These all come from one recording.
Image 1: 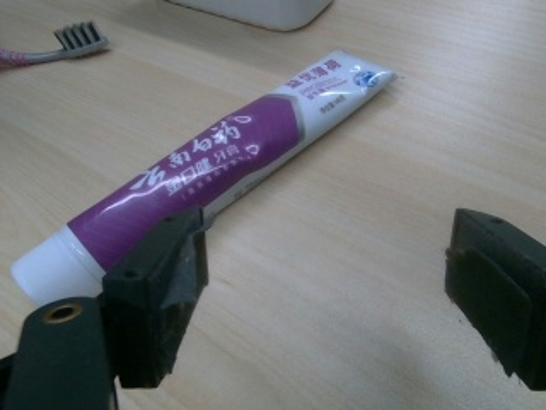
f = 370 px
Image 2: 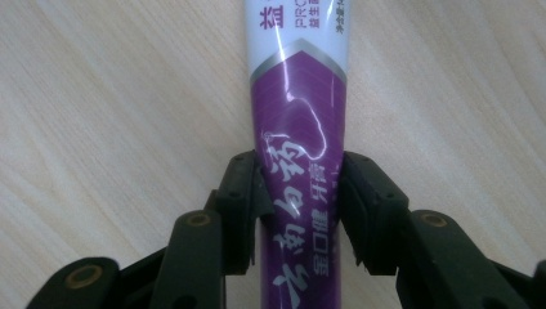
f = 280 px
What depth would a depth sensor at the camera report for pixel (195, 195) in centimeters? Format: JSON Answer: {"answer_cm": 12}
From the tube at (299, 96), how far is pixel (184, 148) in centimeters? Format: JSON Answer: {"answer_cm": 6}
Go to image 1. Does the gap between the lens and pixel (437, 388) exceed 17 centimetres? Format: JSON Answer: {"answer": false}
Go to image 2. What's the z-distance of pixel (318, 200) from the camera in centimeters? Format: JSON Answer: {"answer_cm": 8}
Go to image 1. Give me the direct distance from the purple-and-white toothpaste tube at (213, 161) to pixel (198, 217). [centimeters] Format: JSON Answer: {"answer_cm": 7}
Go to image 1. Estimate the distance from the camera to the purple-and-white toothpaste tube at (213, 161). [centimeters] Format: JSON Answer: {"answer_cm": 16}
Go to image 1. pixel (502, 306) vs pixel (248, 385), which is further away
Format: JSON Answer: {"answer": "pixel (248, 385)"}
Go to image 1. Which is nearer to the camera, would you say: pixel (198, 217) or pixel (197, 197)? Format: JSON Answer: {"answer": "pixel (198, 217)"}
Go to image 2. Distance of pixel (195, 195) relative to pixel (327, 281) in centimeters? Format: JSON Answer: {"answer_cm": 7}
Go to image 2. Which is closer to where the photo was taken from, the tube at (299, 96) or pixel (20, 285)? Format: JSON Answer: {"answer": "tube at (299, 96)"}
